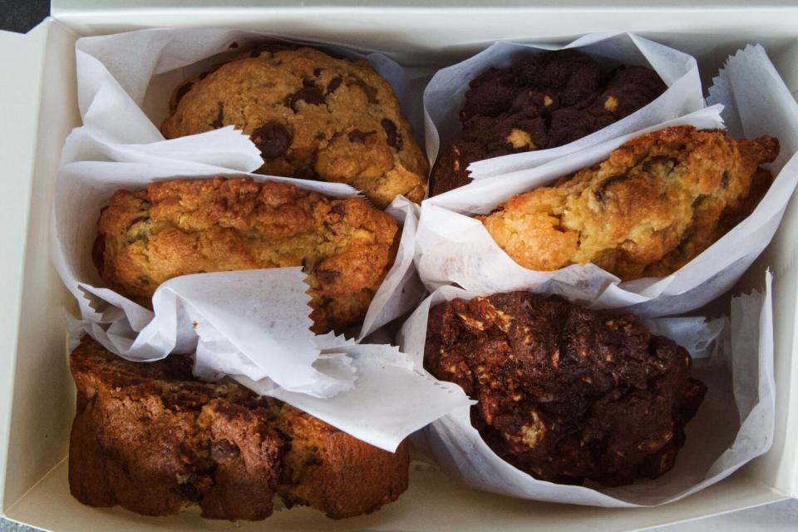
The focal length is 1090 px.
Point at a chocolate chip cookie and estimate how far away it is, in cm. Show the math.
Position in the image: (248, 239)
Edges: (99, 227), (396, 252)
Span in pixels = sqrt((396 - 99)**2 + (252 - 227)**2) = 298 px
Physical span ~ 9.1 cm
Depth = focal length * physical span / span in pixels = 1090 * 9.1 / 298 = 33.3 cm
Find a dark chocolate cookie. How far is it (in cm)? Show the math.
Position in the image: (566, 386)
Edges: (426, 332), (683, 431)
Span in pixels = sqrt((683 - 426)**2 + (431 - 332)**2) = 275 px
Physical span ~ 8.4 cm
Depth = focal length * physical span / span in pixels = 1090 * 8.4 / 275 = 33.3 cm
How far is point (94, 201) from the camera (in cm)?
34.3
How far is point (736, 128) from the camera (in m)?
0.356
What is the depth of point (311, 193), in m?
0.337
